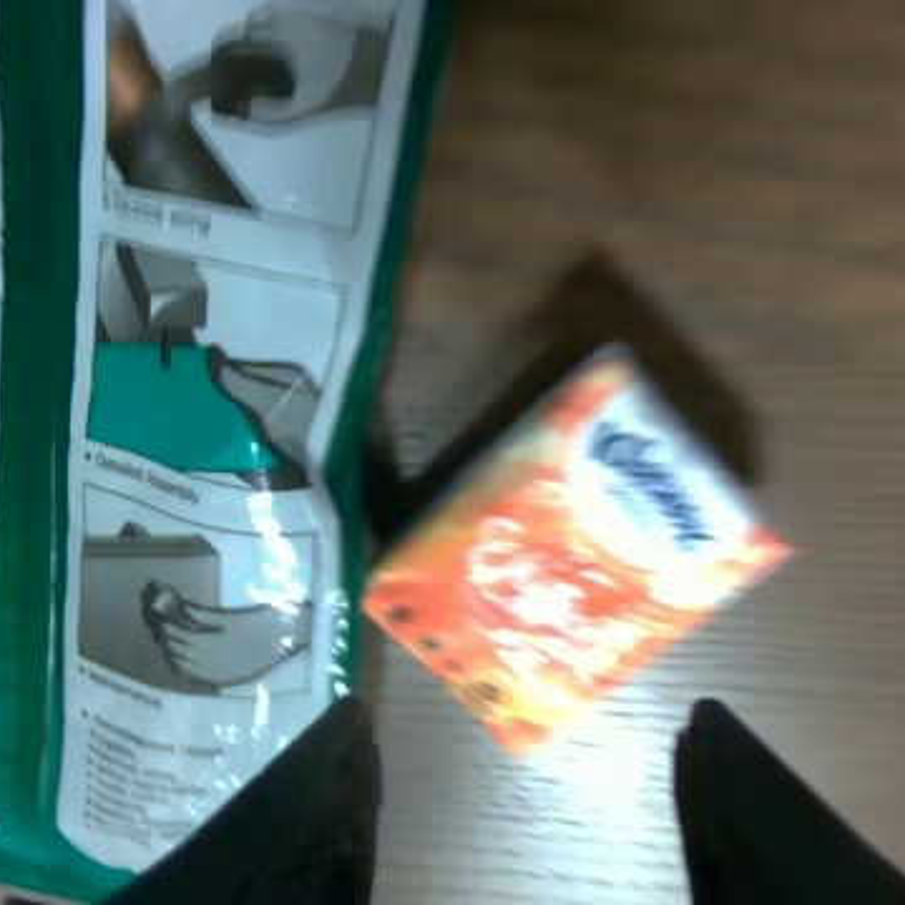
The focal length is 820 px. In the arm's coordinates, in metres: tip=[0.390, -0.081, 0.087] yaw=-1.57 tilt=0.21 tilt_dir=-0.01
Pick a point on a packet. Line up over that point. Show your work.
Packet: pixel (594, 541)
Spot straight below the gripper: (514, 549)
Gap right in the picture ≈ 0.015 m
Gap up in the picture ≈ 0.002 m
Picture right, in the arm's axes = (cos(yaw), sin(yaw)) = (cos(-1.57), sin(-1.57)) = (0.001, -1.000)
Picture up, in the arm's axes = (-sin(yaw), cos(yaw)) = (1.000, 0.001)
Move = gap right · picture right + gap up · picture up = 0.015 · (0.001, -1.000) + 0.002 · (1.000, 0.001) = (0.002, -0.015) m
Target = tip + move = (0.390, -0.081) + (0.002, -0.015) = (0.392, -0.096) m
Length of the move = √(0.002² + (-0.015)²) = 0.015 m
Lined up before the move (within 0.02 m)? 0.015 < 0.02, so yes
